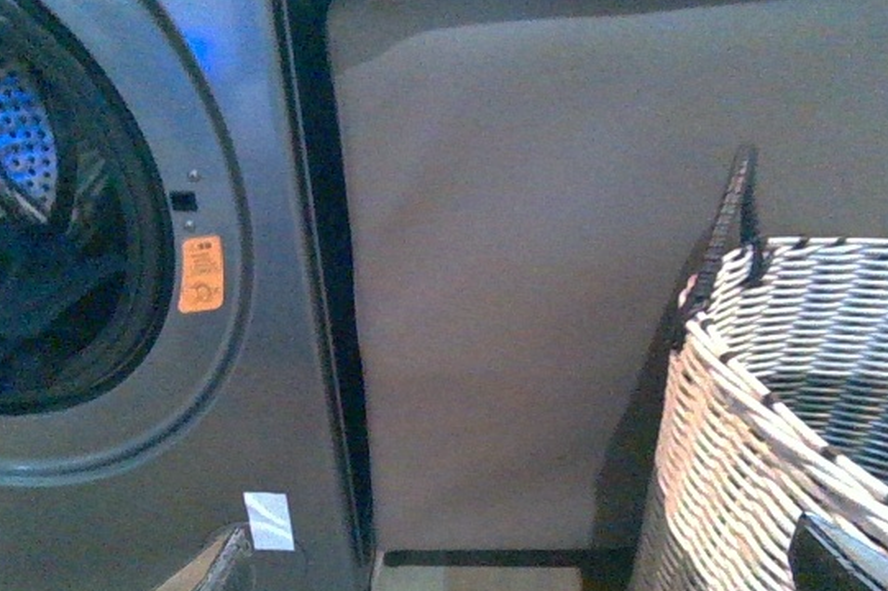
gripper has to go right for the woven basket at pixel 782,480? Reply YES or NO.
YES
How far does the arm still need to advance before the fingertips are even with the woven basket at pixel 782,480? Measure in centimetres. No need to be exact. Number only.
15
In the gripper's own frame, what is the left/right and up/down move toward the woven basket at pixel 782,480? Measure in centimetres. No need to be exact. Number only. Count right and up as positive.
13, -10
